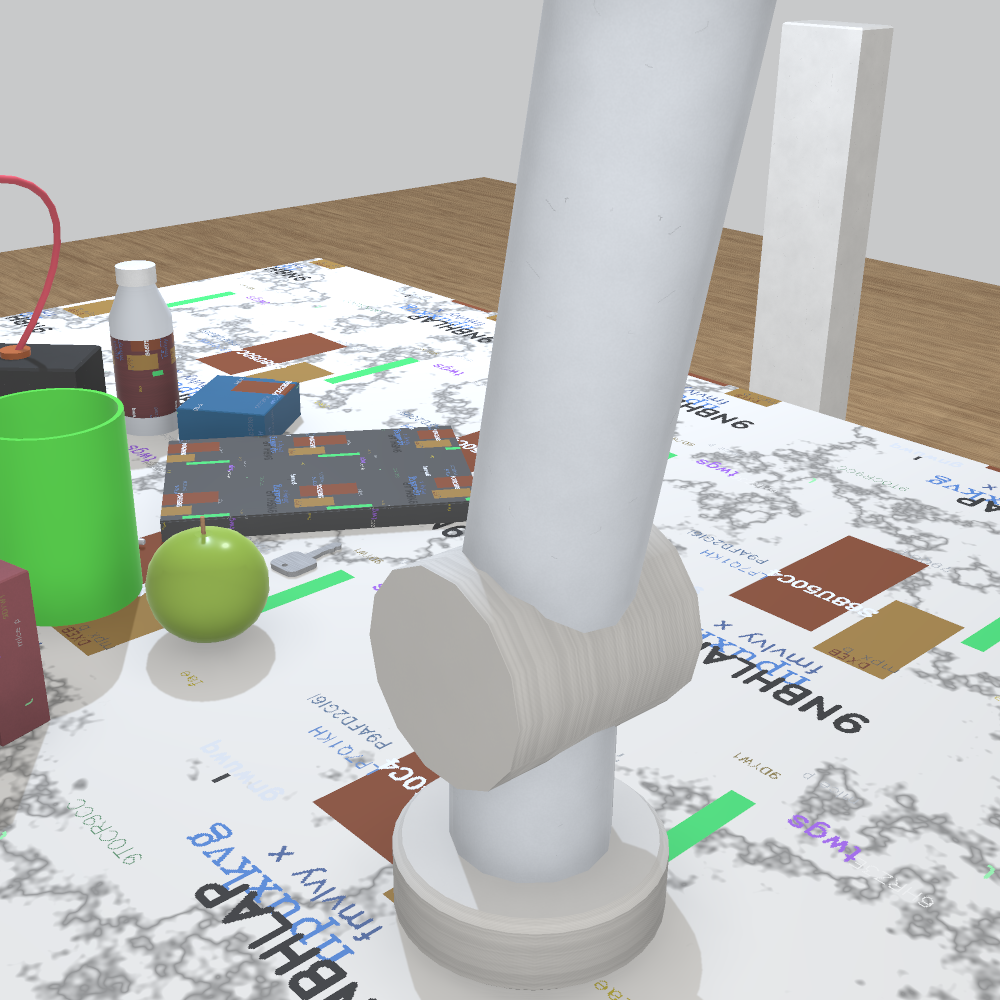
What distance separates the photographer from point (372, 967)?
1.717 feet

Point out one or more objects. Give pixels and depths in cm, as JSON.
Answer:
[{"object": "key", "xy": [301, 560], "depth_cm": 84.1}, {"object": "book", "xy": [316, 481], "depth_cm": 92.9}]

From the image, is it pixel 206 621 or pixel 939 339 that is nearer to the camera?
pixel 206 621

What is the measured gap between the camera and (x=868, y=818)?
0.613m

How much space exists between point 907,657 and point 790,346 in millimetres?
1985

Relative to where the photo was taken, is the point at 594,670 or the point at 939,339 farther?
the point at 939,339

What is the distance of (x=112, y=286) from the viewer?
4.948 metres

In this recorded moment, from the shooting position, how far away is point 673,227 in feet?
1.283

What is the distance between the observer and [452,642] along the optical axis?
1.543 ft

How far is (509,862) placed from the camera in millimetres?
515

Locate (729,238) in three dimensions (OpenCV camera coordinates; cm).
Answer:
(99.8, -113.7, 579.6)

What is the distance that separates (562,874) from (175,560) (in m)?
0.308

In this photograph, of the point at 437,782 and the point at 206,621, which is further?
the point at 206,621

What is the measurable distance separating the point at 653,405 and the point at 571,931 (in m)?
0.206

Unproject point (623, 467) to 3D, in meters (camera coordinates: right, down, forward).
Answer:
(0.040, -0.011, 0.435)

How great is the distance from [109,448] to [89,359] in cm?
35.0

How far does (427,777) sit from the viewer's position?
0.639m

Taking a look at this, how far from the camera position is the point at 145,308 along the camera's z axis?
3.317ft
